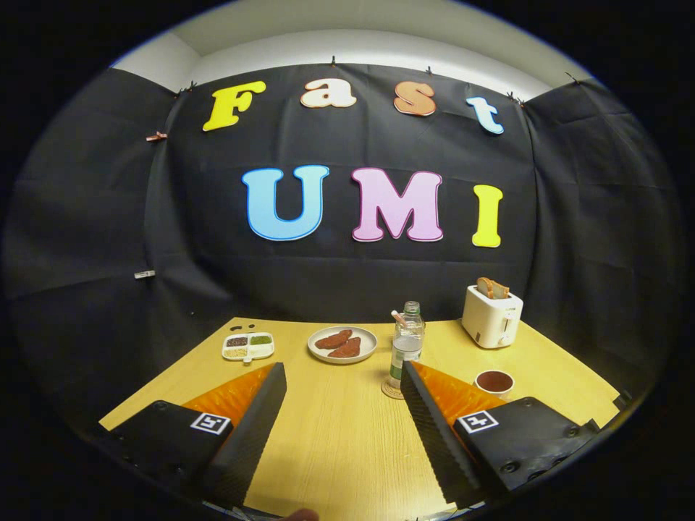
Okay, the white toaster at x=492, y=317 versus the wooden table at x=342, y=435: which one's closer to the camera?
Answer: the wooden table
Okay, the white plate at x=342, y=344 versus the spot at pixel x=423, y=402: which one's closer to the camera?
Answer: the spot at pixel x=423, y=402
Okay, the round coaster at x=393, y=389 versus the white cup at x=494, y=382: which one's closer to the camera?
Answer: the white cup
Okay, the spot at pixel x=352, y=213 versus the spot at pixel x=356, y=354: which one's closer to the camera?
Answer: the spot at pixel x=356, y=354
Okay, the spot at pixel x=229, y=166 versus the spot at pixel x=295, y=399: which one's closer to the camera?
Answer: the spot at pixel x=295, y=399
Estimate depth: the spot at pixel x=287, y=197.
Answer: 812 mm
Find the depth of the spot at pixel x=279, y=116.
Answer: 783 mm
